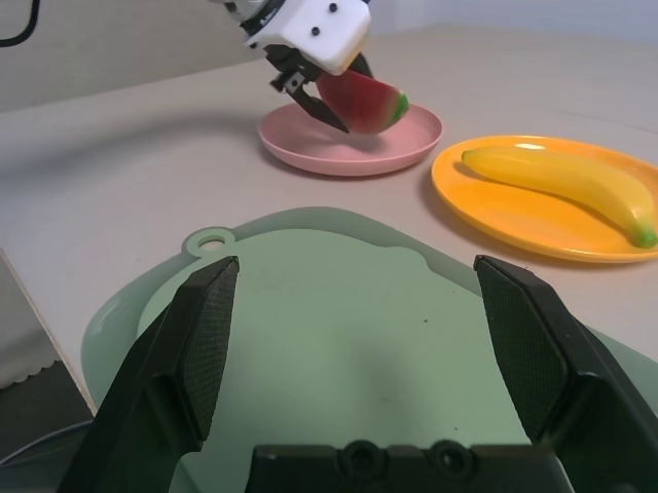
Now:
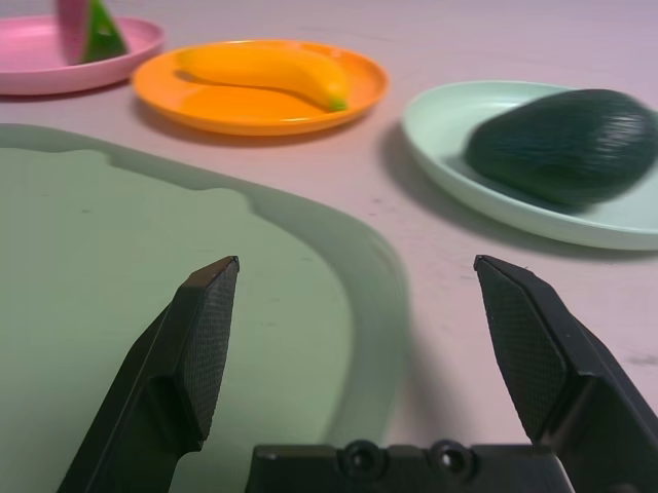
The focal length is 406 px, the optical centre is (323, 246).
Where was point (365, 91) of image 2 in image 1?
out of view
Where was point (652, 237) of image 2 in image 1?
out of view
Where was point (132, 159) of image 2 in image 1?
[441, 262]
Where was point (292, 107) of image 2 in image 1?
[586, 223]
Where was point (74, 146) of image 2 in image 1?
[386, 238]
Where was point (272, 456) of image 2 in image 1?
on the gripper
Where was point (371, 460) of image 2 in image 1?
on the gripper
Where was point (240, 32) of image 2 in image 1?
[498, 116]
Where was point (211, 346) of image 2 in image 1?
on the gripper
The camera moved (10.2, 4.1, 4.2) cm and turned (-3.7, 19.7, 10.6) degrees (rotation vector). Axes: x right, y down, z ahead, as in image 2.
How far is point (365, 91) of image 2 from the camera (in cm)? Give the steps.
In image 1: out of view, so can't triangulate
Estimated depth ≈ 30.7 cm
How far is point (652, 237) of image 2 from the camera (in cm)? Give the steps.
In image 1: out of view, so can't triangulate
Estimated depth ≈ 17.0 cm
